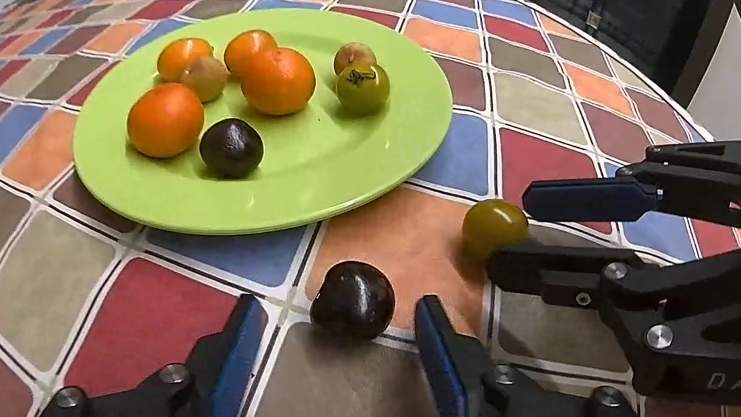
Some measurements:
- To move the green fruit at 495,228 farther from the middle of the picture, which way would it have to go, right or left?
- right
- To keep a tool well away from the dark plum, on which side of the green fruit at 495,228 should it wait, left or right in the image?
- right
